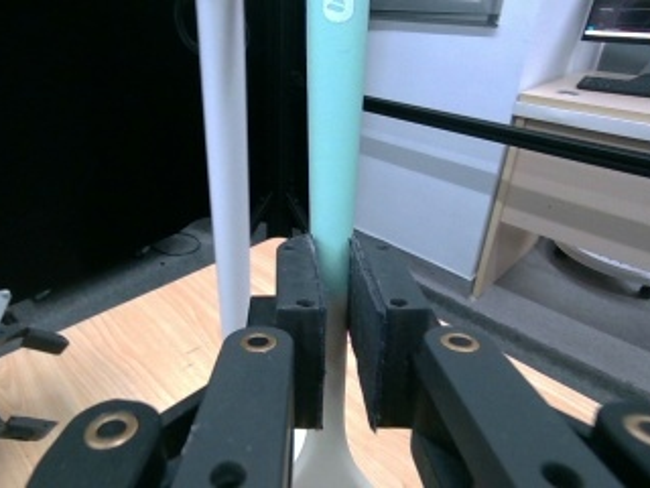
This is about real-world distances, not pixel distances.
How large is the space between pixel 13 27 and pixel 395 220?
4.529ft

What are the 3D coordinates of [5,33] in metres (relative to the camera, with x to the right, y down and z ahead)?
(-0.847, -0.558, 1.102)

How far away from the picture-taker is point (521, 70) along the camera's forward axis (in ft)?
4.127

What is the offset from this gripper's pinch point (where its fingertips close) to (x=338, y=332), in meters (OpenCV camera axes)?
(0.002, 0.016, 0.001)

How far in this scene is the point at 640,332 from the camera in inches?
59.23

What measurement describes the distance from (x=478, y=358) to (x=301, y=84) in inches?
61.80

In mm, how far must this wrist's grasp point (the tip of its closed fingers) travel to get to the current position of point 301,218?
1578

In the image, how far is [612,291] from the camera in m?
1.706

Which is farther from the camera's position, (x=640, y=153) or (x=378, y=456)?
(x=640, y=153)

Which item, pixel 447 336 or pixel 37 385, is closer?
pixel 447 336

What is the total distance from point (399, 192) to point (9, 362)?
1421mm

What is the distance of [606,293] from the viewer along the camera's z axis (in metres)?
1.695

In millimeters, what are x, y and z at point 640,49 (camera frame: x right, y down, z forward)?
(1130, -697, 1658)

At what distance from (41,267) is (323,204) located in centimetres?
164.4

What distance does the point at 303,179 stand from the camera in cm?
171.6

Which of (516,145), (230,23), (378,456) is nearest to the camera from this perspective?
(230,23)

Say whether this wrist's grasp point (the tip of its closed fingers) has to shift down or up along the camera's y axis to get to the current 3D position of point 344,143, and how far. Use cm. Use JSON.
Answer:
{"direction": "up", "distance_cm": 2.6}

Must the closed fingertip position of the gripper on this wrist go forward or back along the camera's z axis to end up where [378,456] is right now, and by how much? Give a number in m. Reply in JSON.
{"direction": "forward", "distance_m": 0.322}

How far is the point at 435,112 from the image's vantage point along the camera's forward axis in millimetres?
1187

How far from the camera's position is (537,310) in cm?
158.5

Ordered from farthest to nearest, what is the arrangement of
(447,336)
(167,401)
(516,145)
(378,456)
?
(516,145) → (167,401) → (378,456) → (447,336)

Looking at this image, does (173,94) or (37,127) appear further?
(173,94)

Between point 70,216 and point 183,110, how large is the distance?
0.558 metres

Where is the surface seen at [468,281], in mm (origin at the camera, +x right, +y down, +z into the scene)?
(512, 135, 1626)

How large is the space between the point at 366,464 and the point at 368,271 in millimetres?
395

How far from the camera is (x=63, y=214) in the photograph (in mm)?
1415

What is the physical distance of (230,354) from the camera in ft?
0.214
